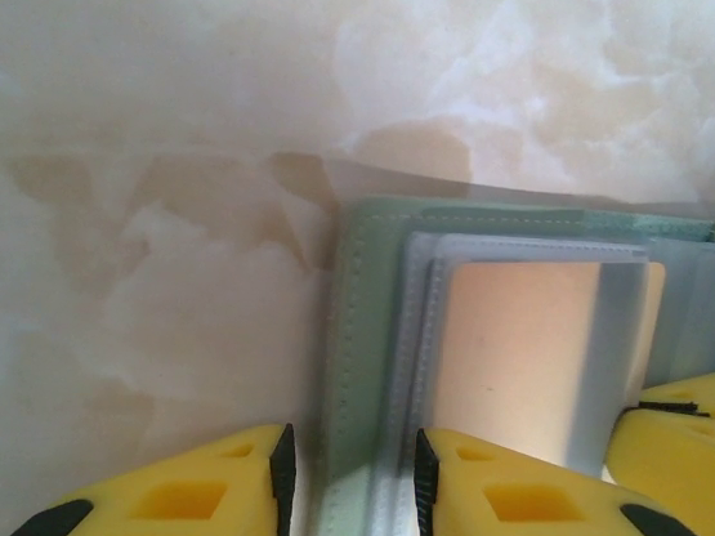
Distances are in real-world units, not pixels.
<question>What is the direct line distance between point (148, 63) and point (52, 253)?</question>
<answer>3.0 cm</answer>
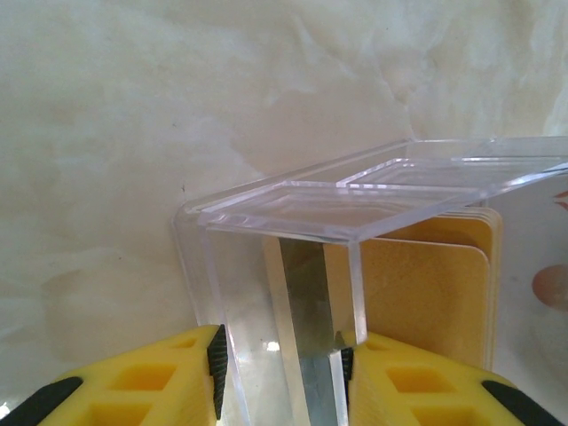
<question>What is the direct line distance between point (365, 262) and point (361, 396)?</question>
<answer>2.9 cm</answer>
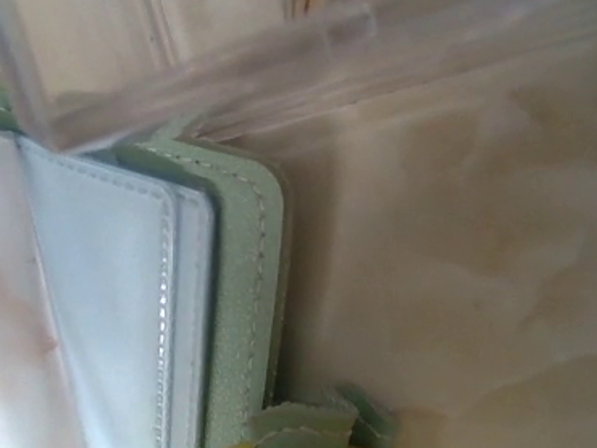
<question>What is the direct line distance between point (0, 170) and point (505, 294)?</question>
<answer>7.3 cm</answer>
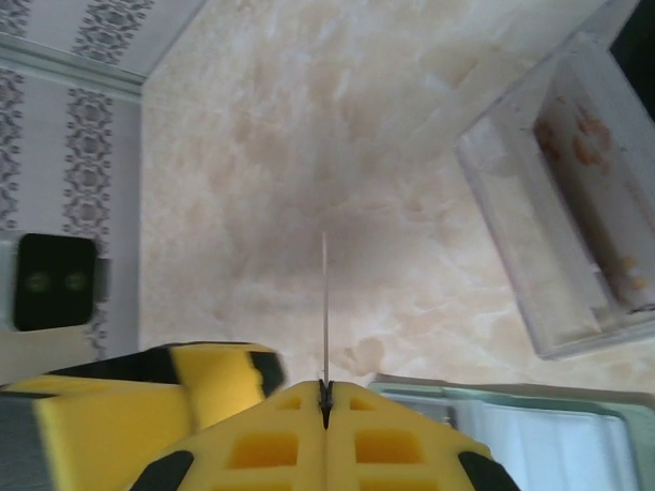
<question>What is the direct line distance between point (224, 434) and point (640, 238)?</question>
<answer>13.7 cm</answer>
